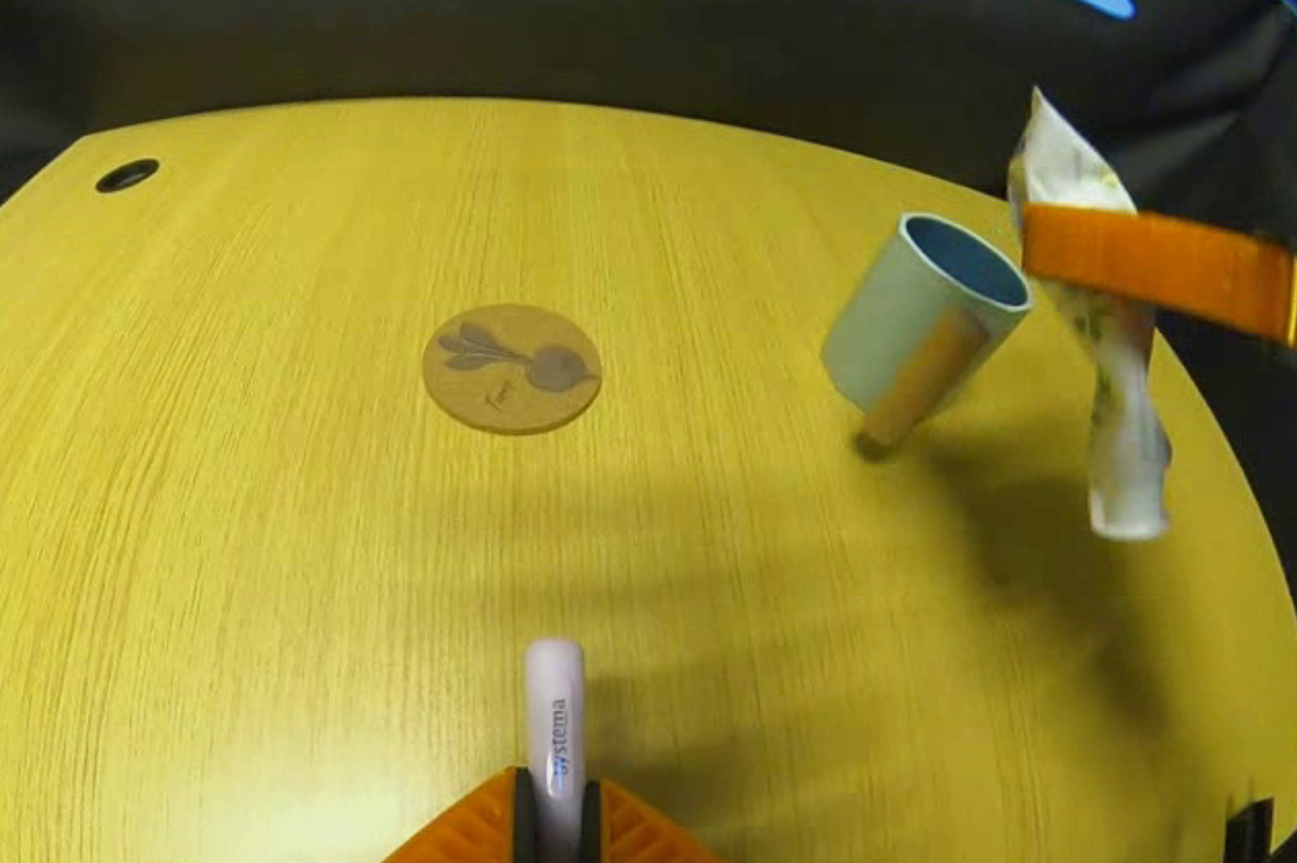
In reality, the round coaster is 8.0 centimetres wide.
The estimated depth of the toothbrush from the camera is 14.1 centimetres.
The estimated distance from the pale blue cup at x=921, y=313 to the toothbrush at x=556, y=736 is 24.3 centimetres.
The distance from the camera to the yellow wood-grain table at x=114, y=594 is 20.9 centimetres.
